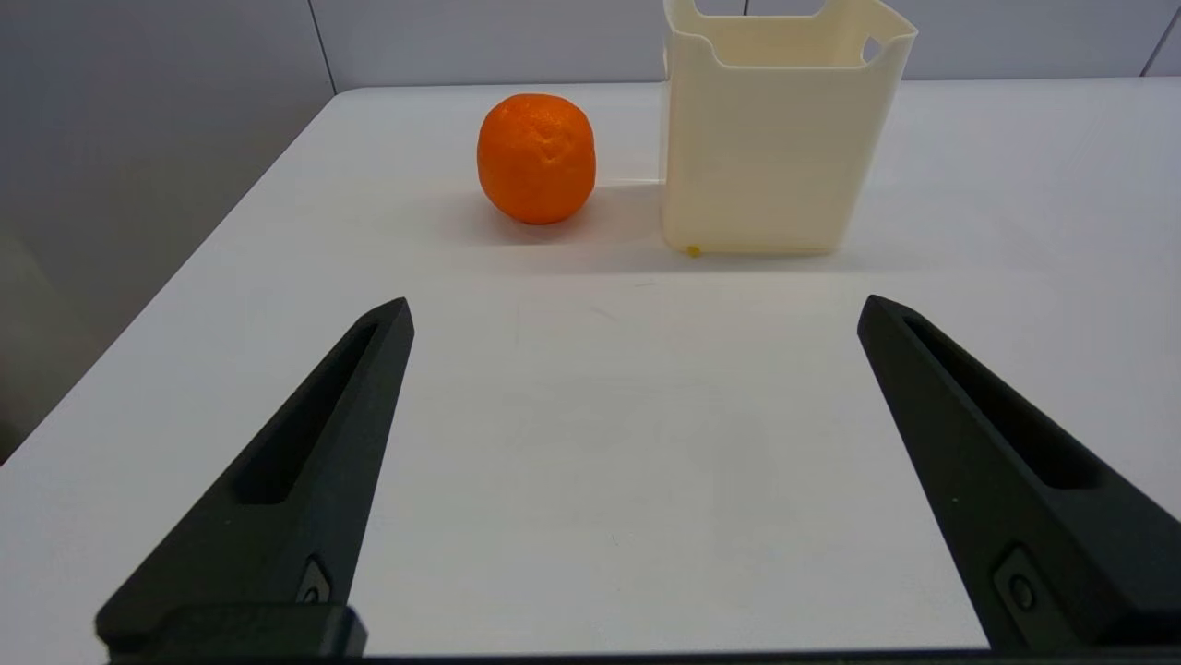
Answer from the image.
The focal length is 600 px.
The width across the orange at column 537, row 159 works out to 3 in.
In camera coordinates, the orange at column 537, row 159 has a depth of 13 in.
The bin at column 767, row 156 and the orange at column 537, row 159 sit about 5 in from each other.
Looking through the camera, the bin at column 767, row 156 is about 12 in away.
